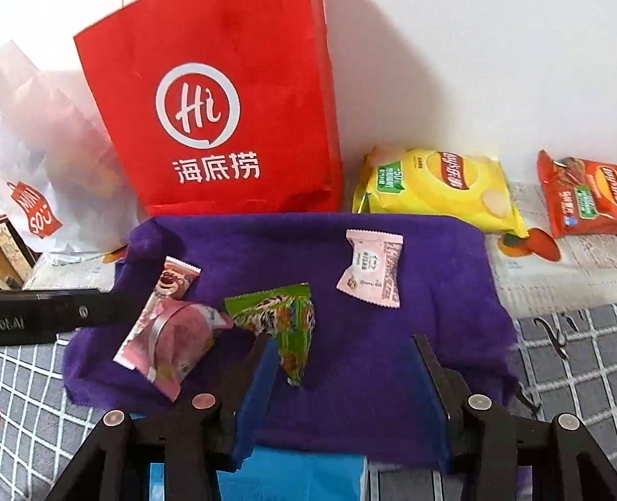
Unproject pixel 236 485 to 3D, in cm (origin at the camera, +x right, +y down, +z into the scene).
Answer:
(-4.1, 12.0, 12.5)

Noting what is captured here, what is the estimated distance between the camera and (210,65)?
21.2cm

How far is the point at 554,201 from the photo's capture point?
0.288 meters

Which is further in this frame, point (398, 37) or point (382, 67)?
point (382, 67)

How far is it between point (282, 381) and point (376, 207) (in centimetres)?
18.3

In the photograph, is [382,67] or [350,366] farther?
[382,67]

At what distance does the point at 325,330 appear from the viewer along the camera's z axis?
0.245m

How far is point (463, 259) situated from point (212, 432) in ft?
0.786

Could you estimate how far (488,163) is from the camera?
1.049 ft

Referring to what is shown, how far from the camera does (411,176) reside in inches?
12.03

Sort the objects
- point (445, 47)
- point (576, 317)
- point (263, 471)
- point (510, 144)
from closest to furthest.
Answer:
point (263, 471) → point (576, 317) → point (445, 47) → point (510, 144)

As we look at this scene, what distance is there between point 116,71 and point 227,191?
0.170 metres

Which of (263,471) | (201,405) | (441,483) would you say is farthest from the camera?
(441,483)

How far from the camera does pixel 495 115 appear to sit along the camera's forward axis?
1.001 ft

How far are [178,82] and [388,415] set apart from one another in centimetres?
30.7

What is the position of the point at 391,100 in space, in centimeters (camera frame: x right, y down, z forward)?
(9.1, -17.1, 31.9)

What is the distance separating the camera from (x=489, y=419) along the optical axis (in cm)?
5.8

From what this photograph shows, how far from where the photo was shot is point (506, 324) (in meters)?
0.181

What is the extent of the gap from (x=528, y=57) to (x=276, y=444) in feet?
1.421

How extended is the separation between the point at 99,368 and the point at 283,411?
169 mm

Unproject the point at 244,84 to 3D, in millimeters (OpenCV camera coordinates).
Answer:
(-54, -132, 223)

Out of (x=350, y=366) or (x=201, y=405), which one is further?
(x=350, y=366)

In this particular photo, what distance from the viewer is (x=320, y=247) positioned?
303mm
